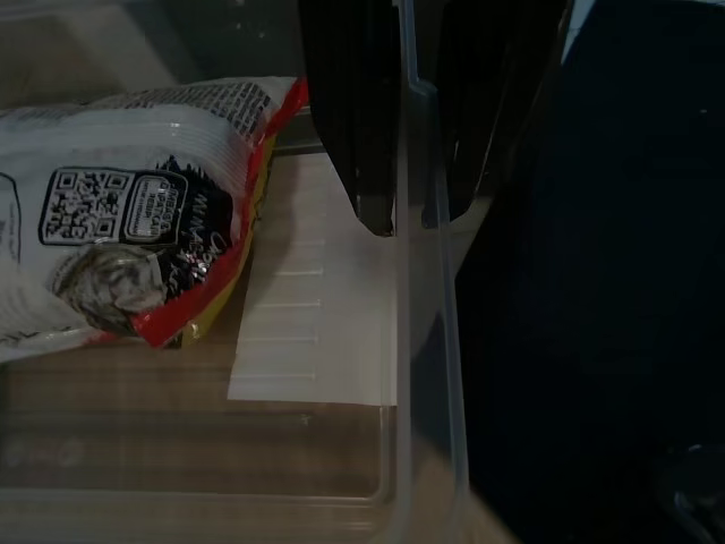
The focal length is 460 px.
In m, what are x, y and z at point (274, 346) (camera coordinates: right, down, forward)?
(-0.030, 0.027, 0.155)

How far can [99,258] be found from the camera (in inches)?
4.86

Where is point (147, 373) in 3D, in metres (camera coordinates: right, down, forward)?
(-0.079, 0.039, 0.169)

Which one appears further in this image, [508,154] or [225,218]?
[225,218]

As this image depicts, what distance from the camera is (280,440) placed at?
0.508ft

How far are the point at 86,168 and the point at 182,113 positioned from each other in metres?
0.033

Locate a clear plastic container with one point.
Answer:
[432,375]

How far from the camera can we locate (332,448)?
0.150 m

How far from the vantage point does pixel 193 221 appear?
0.124 meters

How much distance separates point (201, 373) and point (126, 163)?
74 millimetres

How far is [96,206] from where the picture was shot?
0.412 ft

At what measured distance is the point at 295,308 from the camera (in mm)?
160

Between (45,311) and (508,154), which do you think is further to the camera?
(45,311)

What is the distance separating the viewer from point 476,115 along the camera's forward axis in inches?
3.04

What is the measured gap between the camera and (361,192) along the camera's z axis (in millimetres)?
98

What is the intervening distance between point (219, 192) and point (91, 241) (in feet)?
0.121

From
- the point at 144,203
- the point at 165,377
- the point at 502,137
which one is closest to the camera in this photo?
the point at 502,137

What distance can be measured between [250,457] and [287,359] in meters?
0.037
